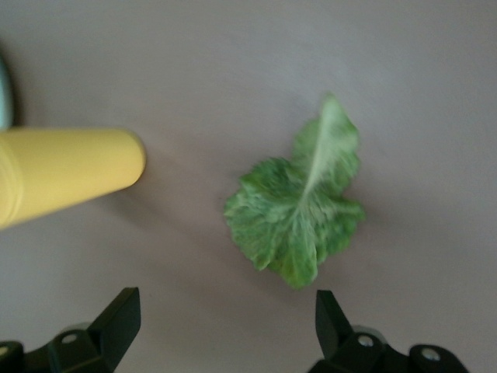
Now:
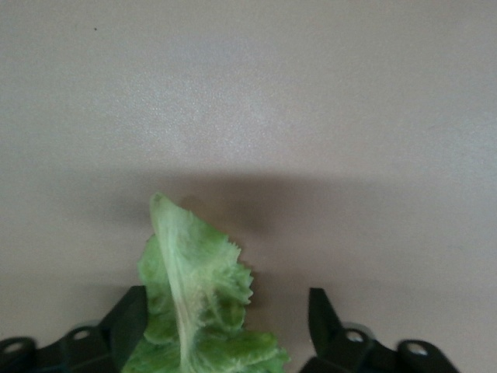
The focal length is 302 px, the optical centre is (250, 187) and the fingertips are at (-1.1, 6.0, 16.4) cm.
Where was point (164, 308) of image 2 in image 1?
[301, 164]
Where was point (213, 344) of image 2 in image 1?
[322, 193]
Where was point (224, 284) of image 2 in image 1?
[343, 159]
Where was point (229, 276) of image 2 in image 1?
[347, 156]
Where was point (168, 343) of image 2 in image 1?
[297, 184]
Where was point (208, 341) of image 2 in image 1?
[320, 191]
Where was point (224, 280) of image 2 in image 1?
[344, 157]
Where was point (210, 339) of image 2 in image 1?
[321, 190]
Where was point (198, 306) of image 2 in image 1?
[324, 165]
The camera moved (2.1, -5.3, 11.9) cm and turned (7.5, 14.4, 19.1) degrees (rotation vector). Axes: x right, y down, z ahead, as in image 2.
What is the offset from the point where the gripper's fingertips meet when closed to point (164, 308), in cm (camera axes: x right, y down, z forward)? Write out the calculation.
In image 1: (301, 164)
Lens distortion: small
Corrected for the turn = (301, 164) rotated by (-7.5, -14.4, -19.1) degrees = (222, 200)
Shift in y = 200 − 308 = -108 px
Pixels from centre = 200 − 187 = 13 px
Depth = (focal length × move down − pixels from centre × move ahead) / shift = (302 × (-5.3) − 13 × 11.9) / (-108) = (-1600.6 − 154.7) / (-108) = -1755.3 / (-108) = 16.3 cm
Right of the camera = (x − centre x) × depth / focal length = (164 − 250) × 16.3 / 302 = -4.6 cm
Down from the camera = (y − centre y) × depth / focal length = (308 − 187) × 16.3 / 302 = 6.5 cm
From the fingertips = (right, down, depth) − fingertips = (-4.6, 6.5, 16.3) − (-1.1, 6.0, 16.4) = (-3.5, 0.5, -0.1) cm
Would closing now pinch that exact spot? maybe
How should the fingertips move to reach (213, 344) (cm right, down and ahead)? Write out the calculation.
In image 1: (322, 193)
Lens distortion: small
Corrected for the turn = (322, 193) rotated by (-7.5, -14.4, -19.1) degrees = (251, 221)
Shift in y = 221 − 344 = -123 px
Pixels from centre = 221 − 187 = 34 px
Depth = (focal length × move down − pixels from centre × move ahead) / shift = (302 × (-5.3) − 34 × 11.9) / (-123) = (-1600.6 − 404.6) / (-123) = -2005.2 / (-123) = 16.3 cm
Right of the camera = (x − centre x) × depth / focal length = (213 − 250) × 16.3 / 302 = -2.0 cm
Down from the camera = (y − centre y) × depth / focal length = (344 − 187) × 16.3 / 302 = 8.5 cm
From the fingertips = (right, down, depth) − fingertips = (-2.0, 8.5, 16.3) − (-1.1, 6.0, 16.4) = (-0.9, 2.5, -0.1) cm
Would closing now pinch that exact spot? no
